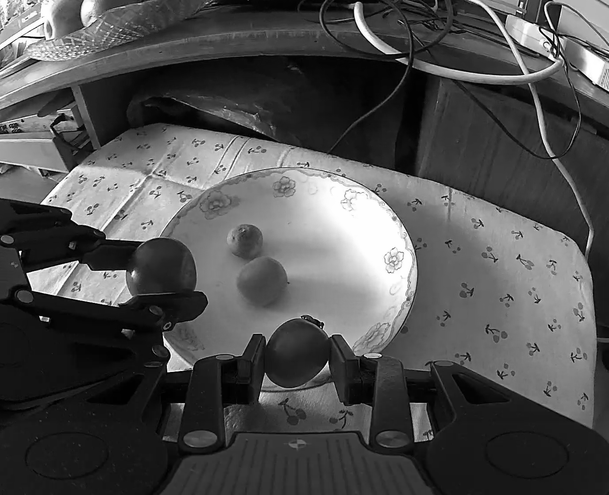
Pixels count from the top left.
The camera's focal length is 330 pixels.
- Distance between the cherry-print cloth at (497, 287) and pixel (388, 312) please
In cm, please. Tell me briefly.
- I get 10.6 centimetres.
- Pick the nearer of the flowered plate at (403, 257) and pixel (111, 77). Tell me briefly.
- Pretty sure it's the flowered plate at (403, 257).
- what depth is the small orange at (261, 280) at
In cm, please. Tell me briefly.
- The depth is 20.8 centimetres.
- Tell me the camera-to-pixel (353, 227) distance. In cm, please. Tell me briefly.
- Maybe 25.5 centimetres.
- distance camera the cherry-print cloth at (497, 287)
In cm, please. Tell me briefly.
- 22.6 centimetres, roughly.
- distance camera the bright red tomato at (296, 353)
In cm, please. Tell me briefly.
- Somewhere near 13.5 centimetres.
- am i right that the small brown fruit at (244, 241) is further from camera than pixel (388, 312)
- Yep
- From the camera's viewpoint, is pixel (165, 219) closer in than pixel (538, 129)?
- Nope
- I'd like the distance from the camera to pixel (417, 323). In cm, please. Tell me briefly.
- It's roughly 21.4 centimetres from the lens.
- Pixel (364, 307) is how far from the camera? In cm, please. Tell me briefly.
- That's 21.3 centimetres.
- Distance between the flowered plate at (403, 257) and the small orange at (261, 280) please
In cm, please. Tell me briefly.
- That's roughly 9.5 centimetres.
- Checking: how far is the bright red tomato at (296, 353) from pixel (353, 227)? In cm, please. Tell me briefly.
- About 14.1 centimetres, straight-line.
